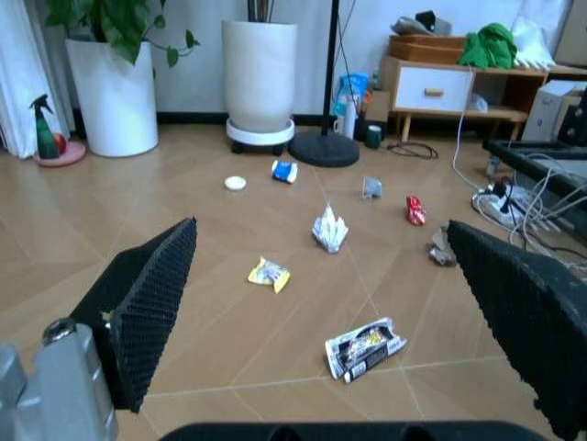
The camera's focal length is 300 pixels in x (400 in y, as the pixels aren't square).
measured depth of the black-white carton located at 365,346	710 millimetres.
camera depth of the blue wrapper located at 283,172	1404 millimetres.
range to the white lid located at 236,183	1334 millimetres.
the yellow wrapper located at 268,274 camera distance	902 millimetres.
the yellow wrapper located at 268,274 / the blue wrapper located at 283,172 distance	583 millimetres.
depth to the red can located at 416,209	1191 millimetres.
